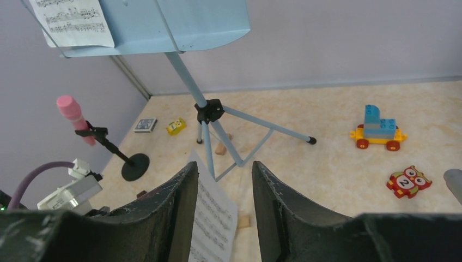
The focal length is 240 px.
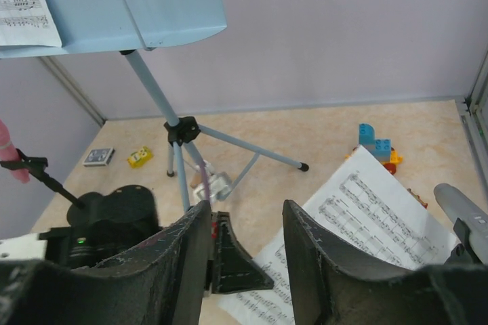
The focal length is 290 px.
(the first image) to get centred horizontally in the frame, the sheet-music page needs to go right.
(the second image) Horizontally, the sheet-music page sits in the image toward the left.
